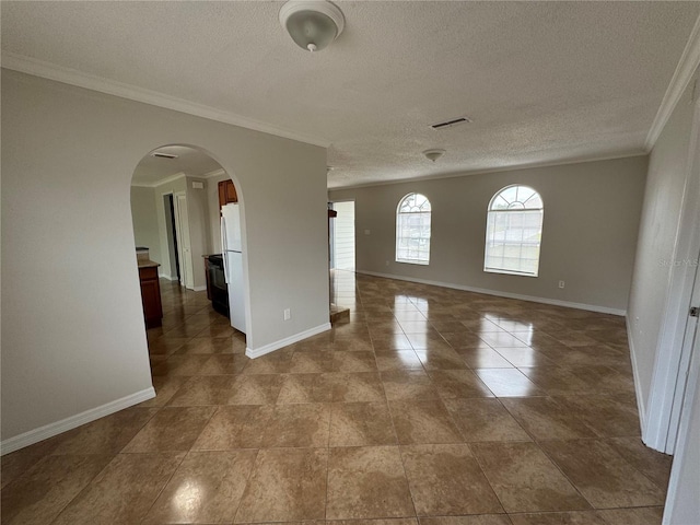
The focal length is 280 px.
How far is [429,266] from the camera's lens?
6555 millimetres

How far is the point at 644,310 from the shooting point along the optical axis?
2.55 meters

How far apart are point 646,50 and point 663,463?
2.42 meters

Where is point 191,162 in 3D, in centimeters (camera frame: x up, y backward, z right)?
(160, -448, -252)

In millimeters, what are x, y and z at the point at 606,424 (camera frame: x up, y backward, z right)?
(-1158, -2002, 1829)

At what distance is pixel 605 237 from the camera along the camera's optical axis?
172 inches

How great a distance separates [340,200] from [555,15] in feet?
22.8

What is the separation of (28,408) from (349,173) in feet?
17.1

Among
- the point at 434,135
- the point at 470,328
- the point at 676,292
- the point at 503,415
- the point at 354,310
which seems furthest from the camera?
the point at 354,310

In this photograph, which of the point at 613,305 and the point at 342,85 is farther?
the point at 613,305

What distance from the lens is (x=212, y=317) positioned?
4277 millimetres

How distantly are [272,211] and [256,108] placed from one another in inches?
37.9

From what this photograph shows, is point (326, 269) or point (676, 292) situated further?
point (326, 269)

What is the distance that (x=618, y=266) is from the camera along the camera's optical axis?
4289 millimetres

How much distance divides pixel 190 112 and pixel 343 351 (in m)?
2.71

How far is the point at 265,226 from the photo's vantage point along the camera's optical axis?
115 inches

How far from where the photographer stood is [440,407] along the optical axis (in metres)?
2.21

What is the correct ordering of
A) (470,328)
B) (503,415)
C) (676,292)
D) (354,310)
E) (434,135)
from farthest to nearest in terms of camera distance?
(354,310) → (470,328) → (434,135) → (503,415) → (676,292)

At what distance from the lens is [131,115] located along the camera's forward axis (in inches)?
81.3

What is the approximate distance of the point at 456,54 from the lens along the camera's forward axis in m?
1.65

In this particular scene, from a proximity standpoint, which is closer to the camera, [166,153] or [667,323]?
[667,323]

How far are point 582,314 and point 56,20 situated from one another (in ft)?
20.4

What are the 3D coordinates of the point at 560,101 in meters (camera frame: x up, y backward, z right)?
(1.32, -2.30, 1.72)
